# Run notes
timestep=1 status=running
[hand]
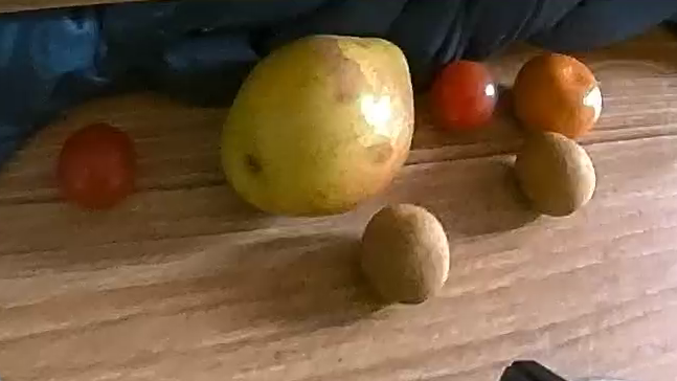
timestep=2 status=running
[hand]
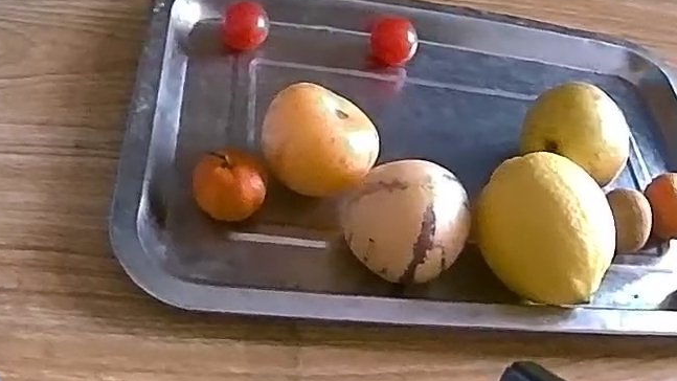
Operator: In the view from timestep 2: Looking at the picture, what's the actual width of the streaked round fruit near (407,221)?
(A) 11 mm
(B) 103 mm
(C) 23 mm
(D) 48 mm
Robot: D
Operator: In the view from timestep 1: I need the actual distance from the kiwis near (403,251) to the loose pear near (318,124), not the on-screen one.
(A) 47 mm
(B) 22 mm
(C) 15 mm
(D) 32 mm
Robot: A
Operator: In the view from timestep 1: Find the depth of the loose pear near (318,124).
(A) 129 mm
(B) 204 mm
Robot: B
